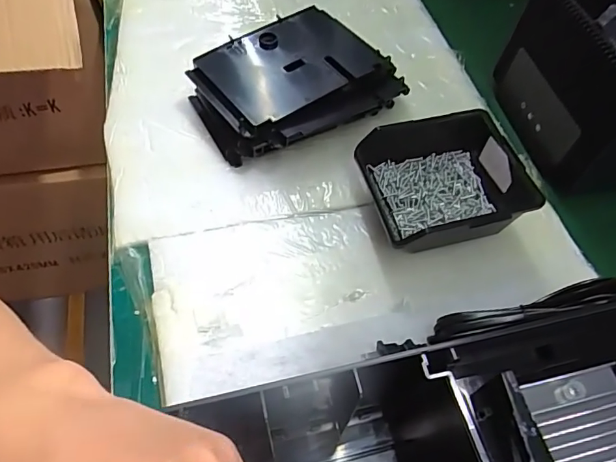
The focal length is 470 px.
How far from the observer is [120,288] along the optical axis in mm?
417

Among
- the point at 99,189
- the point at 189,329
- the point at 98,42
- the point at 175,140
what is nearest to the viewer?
the point at 189,329

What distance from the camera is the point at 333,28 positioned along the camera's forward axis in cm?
52.5

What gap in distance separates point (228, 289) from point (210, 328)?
3.8 cm

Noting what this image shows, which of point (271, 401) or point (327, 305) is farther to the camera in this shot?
point (327, 305)

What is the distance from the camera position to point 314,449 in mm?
334

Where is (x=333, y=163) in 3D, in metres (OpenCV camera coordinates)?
(0.027, -0.072, 0.496)

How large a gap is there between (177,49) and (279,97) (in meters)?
0.206

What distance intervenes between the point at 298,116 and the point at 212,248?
0.503 ft

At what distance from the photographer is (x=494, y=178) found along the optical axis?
1.441 ft

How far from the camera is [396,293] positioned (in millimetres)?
413

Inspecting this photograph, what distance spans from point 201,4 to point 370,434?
57.0 cm

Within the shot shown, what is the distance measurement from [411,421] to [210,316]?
0.589 feet

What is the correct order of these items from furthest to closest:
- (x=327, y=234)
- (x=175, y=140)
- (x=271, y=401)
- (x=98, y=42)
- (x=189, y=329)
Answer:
(x=98, y=42) > (x=175, y=140) > (x=327, y=234) > (x=189, y=329) > (x=271, y=401)

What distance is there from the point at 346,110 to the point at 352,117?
0.018 metres

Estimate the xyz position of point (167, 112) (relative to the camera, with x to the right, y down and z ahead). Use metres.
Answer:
(-0.157, -0.133, 0.523)

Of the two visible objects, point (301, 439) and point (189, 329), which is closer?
point (301, 439)

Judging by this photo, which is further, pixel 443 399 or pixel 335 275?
pixel 335 275

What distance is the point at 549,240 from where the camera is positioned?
16.86 inches

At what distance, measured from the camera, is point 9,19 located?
1.872 ft

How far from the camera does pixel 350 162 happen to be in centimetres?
48.9

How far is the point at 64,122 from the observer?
0.767 metres

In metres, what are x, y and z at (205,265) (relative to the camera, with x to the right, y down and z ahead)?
(-0.092, 0.031, 0.423)
